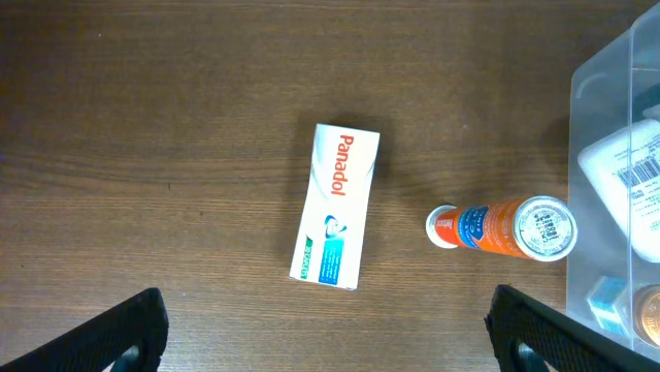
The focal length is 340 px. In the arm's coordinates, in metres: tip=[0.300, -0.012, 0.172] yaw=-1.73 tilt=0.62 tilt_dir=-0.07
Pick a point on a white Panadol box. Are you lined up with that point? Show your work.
White Panadol box: at (335, 205)
Where the gripper would land if lowered vertically: (342, 265)
Offset right in the image ≈ -0.005 m
Offset up in the image ≈ 0.044 m
Image right, in the arm's axes = (cos(yaw), sin(yaw)) = (cos(-1.73), sin(-1.73)) = (-0.159, -0.987)
Image up, in the arm's axes = (-sin(yaw), cos(yaw)) = (0.987, -0.159)
Move = offset right * image right + offset up * image up = -0.005 * (-0.159, -0.987) + 0.044 * (0.987, -0.159) = (0.044, -0.002) m
Goal = tip + move = (0.300, -0.012) + (0.044, -0.002) = (0.344, -0.014) m
Distance to move = sqrt(0.044^2 + (-0.002)^2) = 0.044 m
Lined up (within 0.02 m)? 0.044 >= 0.02, so no
